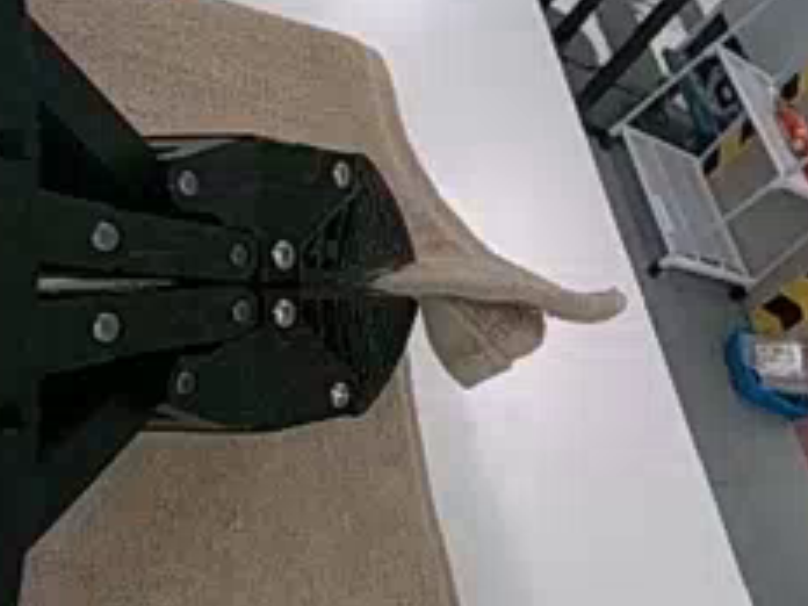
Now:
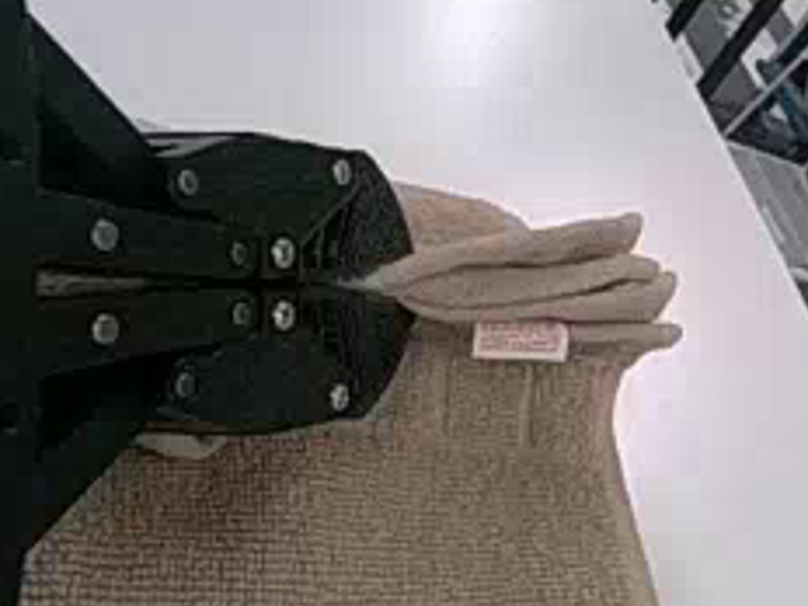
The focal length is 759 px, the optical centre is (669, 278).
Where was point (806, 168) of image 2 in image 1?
[701, 160]
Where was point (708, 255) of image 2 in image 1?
[567, 277]
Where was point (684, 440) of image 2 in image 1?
[526, 435]
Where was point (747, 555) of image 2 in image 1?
[566, 527]
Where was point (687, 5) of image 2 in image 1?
out of view
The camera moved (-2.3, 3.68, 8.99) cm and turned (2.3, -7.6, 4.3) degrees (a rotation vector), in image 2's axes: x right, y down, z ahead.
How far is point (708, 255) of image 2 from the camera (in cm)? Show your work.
Match in image 1: (567, 277)
Lens distortion: small
With the camera's turn undone = (567, 277) rotated by (-2.3, 7.6, -4.3) degrees = (670, 311)
Disparity in y = 311 - 255 = 56 px
Pixels from centre = 311 - 278 = 33 px
Depth = (focal length · move down - pixels from centre · move ahead) / disparity = (759 · 3.68 - 33 · 8.99) / 56 = (2793.12 - 296.67) / 56 = 2496.45 / 56 = 44.6 cm
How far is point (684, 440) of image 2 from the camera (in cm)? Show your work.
Match in image 1: (526, 435)
Lens distortion: small
With the camera's turn undone = (526, 435) rotated by (-2.3, 7.6, -4.3) degrees = (641, 471)
Disparity in x = 641 - 684 = -43 px
Pixels from centre = 641 - 669 = -28 px
Depth = (focal length · move right - pixels from centre · move ahead) / disparity = (759 · (-2.3) - (-28) · 8.99) / (-43) = (-1745.7 - (-251.72)) / (-43) = -1493.98 / (-43) = 34.7 cm
